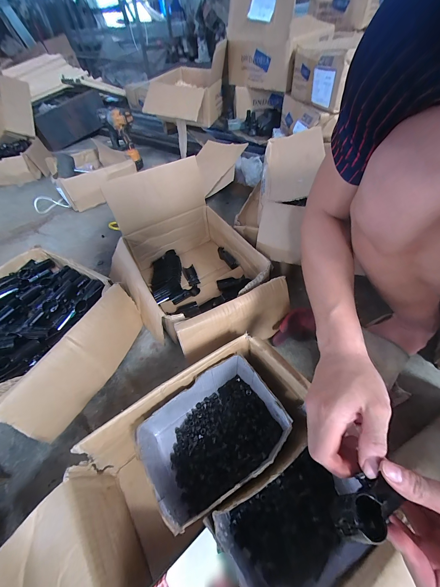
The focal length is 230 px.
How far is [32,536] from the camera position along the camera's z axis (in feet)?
0.900

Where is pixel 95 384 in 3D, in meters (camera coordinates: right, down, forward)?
(-0.262, 0.192, 0.486)

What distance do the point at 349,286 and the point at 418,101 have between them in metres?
0.191

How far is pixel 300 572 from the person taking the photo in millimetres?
298

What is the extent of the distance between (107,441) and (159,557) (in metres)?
0.168

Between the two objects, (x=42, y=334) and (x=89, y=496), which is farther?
(x=42, y=334)

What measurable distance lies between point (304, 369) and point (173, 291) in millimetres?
385

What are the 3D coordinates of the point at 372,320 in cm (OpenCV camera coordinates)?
(35.8, 6.4, 54.0)

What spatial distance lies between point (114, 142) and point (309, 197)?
1.403m

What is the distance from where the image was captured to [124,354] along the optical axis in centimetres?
54.4

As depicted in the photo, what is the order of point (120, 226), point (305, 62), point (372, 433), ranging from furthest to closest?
point (305, 62)
point (120, 226)
point (372, 433)

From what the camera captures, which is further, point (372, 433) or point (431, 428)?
point (431, 428)

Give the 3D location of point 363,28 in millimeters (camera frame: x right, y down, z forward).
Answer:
(646, -1194, 1038)

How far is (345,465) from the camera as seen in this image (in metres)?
0.232

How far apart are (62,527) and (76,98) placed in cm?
246.6

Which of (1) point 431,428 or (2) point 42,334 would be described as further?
(2) point 42,334

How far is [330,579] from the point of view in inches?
9.93

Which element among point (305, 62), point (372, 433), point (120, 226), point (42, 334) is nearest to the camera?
point (372, 433)

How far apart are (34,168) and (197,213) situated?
1253mm

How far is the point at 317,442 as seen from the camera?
0.237 m

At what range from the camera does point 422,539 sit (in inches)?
8.12

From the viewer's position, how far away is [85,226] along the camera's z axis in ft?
3.126

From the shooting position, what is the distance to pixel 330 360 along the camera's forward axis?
0.286 m
